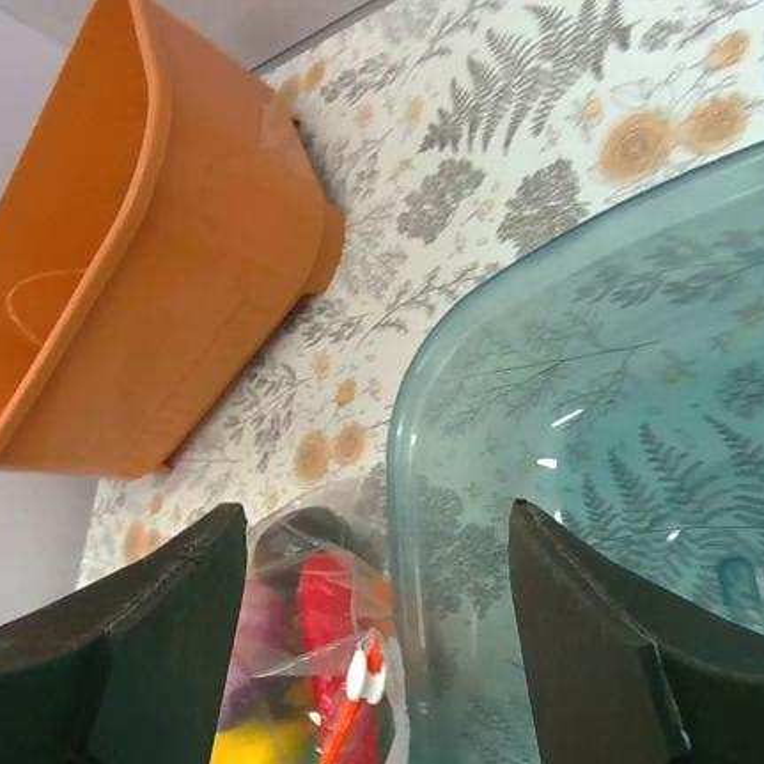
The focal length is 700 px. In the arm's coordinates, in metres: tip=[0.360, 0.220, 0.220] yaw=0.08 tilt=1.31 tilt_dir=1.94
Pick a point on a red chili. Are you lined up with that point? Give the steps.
Red chili: pixel (330, 619)
Going straight down, the gripper lands at: (745, 584)
Offset right in the image ≈ -0.153 m
Offset up in the image ≈ -0.012 m
Image right, in the arm's axes = (cos(yaw), sin(yaw)) = (cos(0.08), sin(0.08)) = (0.997, 0.080)
Image up, in the arm's axes = (-sin(yaw), cos(yaw)) = (-0.080, 0.997)
Move = offset right × image right + offset up × image up = -0.153 × (0.997, 0.080) + (-0.012) × (-0.080, 0.997) = (-0.152, -0.024) m
New position = tip + move = (0.360, 0.220) + (-0.152, -0.024) = (0.208, 0.196) m
Length of the move = √((-0.152)² + (-0.024)²) = 0.154 m
Lined up (within 0.02 m)? 0.154 ≥ 0.02, so no
